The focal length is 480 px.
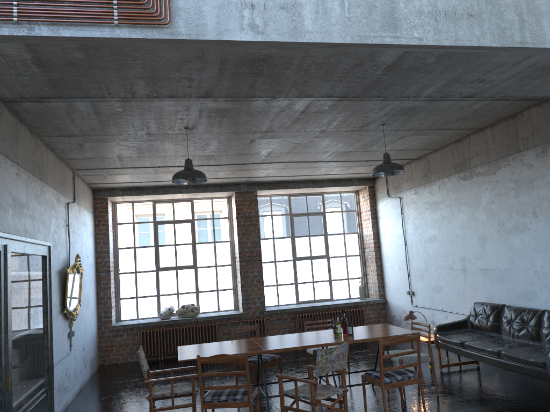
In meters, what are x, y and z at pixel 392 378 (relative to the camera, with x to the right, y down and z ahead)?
(1.37, 2.01, 5.54)

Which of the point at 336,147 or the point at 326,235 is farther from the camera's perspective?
the point at 326,235

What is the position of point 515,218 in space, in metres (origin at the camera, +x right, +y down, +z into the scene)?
(3.66, 0.19, 7.25)

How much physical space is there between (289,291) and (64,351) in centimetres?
610

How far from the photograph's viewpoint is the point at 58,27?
2.92 metres

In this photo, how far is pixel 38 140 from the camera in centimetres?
648

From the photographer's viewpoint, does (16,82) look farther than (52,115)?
No

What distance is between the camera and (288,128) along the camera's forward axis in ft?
23.1

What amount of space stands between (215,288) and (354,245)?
12.7 ft

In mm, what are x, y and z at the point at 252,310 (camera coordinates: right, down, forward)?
(-537, 2471, 11210)

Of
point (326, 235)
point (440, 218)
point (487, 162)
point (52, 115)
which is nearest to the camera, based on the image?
point (52, 115)

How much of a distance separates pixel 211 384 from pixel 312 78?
5877mm

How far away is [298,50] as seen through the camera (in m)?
3.37

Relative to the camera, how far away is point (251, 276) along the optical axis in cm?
1132

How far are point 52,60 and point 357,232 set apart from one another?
10412mm

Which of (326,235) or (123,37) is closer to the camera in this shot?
(123,37)

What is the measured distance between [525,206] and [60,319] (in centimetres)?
713

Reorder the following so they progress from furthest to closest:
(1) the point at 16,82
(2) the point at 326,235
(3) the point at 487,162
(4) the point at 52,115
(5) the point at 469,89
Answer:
1. (2) the point at 326,235
2. (3) the point at 487,162
3. (4) the point at 52,115
4. (5) the point at 469,89
5. (1) the point at 16,82

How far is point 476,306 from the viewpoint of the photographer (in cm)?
776

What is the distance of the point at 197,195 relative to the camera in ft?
37.7

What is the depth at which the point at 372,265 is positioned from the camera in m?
12.2

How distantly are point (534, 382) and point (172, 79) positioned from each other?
6352mm

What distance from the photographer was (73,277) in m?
7.77
